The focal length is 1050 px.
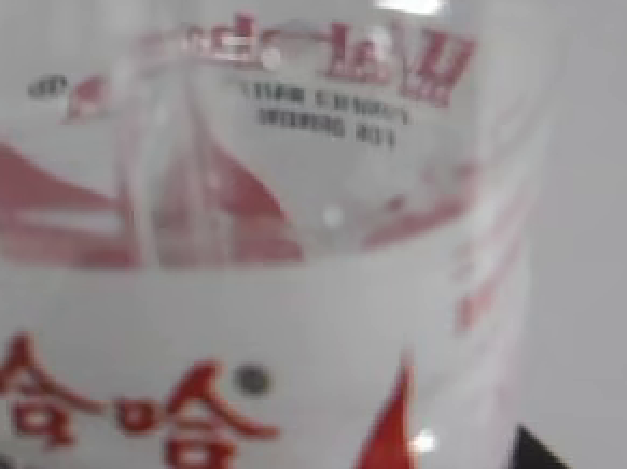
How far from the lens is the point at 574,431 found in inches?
13.39

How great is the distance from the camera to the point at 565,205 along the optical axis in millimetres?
338

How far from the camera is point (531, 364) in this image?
0.338 metres

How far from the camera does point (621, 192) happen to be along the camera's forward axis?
338 millimetres

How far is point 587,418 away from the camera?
340 millimetres

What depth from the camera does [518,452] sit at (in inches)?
4.11

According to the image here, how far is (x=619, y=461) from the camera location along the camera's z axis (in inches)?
13.41
